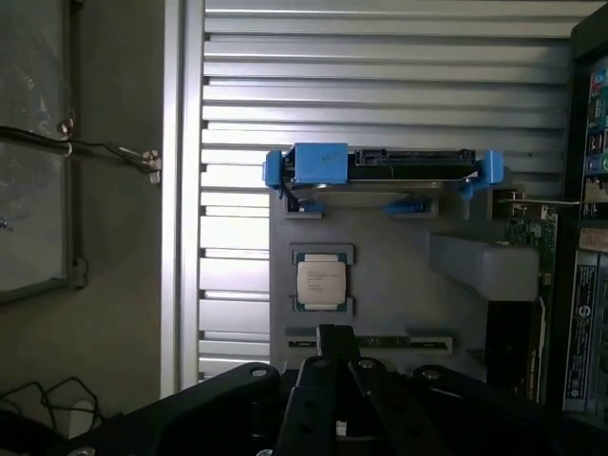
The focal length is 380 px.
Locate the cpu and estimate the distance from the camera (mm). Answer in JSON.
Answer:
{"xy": [321, 282], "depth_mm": 327}

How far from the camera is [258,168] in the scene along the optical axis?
0.346 m

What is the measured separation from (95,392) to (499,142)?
1386mm

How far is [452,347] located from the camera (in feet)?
1.104

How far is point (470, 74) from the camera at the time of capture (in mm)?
334

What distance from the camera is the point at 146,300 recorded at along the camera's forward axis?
1.191 meters

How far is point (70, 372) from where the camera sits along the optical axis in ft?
4.025

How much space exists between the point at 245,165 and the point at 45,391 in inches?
52.82

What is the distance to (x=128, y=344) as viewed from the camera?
1206 mm

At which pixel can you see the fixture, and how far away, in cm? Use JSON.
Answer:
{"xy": [399, 284], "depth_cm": 33.8}

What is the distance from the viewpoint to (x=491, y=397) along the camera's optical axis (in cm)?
9.4

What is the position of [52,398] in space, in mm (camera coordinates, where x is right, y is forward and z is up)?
(-839, 1238, -557)

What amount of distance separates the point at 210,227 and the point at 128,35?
3.515 feet

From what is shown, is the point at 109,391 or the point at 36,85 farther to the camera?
the point at 109,391

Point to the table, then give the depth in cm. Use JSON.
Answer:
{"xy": [380, 85], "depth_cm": 33.8}

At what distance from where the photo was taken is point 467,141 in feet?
1.106

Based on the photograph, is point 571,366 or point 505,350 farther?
point 571,366

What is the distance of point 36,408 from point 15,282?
51.9cm

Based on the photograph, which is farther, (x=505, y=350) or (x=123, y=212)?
(x=123, y=212)

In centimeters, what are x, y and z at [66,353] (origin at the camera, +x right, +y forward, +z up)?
(-78.1, 122.2, -40.1)

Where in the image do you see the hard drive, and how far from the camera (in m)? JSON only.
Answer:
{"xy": [380, 171], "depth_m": 0.188}
